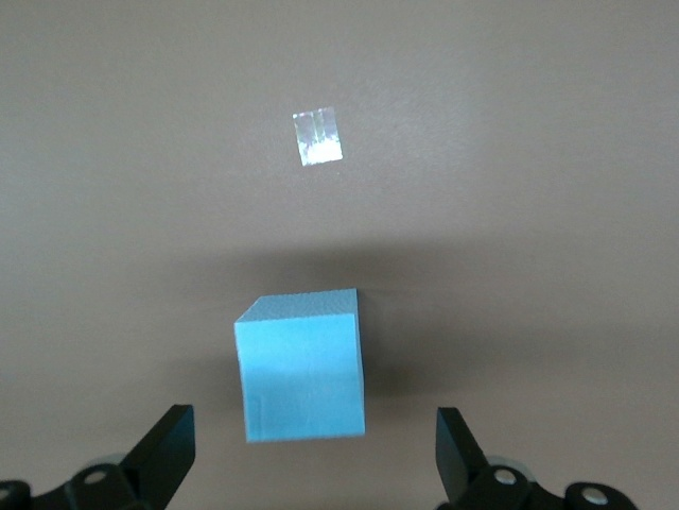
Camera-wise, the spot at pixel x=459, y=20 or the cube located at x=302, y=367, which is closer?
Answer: cube located at x=302, y=367
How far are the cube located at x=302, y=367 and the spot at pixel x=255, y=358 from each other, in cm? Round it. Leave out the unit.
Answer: 2
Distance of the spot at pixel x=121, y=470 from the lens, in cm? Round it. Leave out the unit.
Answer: 11
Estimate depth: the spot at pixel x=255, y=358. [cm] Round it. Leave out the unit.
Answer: 19
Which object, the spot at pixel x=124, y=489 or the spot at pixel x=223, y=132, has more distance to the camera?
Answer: spot at pixel x=223, y=132
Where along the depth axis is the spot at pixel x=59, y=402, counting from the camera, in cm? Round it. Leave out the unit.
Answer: 27
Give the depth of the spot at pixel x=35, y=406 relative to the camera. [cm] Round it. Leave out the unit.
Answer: 27
